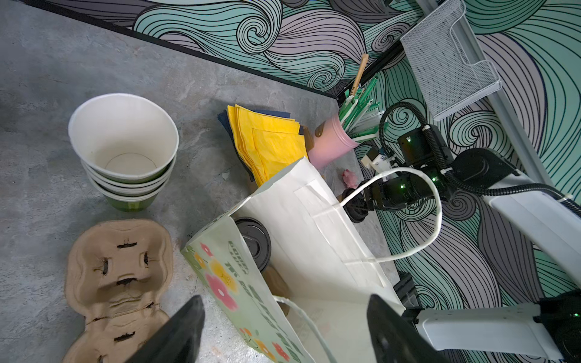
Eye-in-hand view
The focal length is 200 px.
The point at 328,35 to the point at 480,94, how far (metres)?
0.448
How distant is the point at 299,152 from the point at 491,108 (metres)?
0.554
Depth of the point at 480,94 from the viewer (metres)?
0.533
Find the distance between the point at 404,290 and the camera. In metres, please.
0.706
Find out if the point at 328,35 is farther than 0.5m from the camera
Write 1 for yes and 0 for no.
1
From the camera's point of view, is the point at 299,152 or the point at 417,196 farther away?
point at 299,152
